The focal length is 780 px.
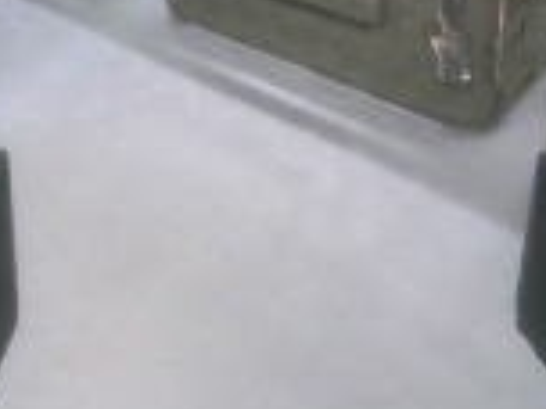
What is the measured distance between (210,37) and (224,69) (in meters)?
0.024

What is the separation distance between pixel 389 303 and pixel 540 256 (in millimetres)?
125

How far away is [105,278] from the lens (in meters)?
0.241

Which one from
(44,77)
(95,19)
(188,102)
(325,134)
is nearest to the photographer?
(325,134)

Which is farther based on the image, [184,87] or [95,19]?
[95,19]

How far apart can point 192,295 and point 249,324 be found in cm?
2.0

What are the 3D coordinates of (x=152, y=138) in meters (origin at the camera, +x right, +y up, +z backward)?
(-0.044, 0.024, -0.281)

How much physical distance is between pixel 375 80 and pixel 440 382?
0.351 feet

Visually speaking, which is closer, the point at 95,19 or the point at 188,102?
the point at 188,102

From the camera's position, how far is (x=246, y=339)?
0.219 meters

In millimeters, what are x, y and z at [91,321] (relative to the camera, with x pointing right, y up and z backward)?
(-54, -35, -231)

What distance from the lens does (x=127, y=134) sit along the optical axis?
284 mm

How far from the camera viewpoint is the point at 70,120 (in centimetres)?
29.4

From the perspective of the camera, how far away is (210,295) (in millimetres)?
231

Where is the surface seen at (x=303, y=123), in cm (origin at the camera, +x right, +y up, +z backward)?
(1.0, 2.8, -27.4)

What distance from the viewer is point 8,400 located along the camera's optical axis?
21.6 centimetres

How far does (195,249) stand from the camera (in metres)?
0.243

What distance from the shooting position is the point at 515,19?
0.233 meters

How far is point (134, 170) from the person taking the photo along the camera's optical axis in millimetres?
271

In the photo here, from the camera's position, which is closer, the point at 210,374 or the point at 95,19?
the point at 210,374

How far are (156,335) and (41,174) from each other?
87 millimetres

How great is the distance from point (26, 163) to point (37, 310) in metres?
0.069

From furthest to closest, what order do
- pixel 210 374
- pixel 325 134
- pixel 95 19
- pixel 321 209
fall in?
pixel 95 19 → pixel 325 134 → pixel 321 209 → pixel 210 374
